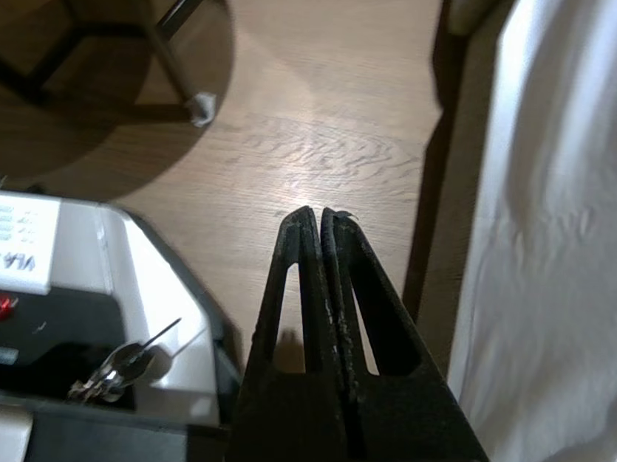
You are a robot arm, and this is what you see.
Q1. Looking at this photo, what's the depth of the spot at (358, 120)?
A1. I'd say 0.799 m.

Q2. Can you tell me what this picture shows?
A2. A black two-fingered gripper points over a wooden floor, with a draped white cloth on the right, a light-coloured tray-like object holding a shiny metal item on the lower left, and furniture legs at the upper left.

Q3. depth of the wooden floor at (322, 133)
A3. Close to 0.795 m.

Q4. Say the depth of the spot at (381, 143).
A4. About 0.794 m from the camera.

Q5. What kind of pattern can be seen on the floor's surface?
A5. It has a wood grain pattern.

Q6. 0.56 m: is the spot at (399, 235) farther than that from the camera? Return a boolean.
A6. true

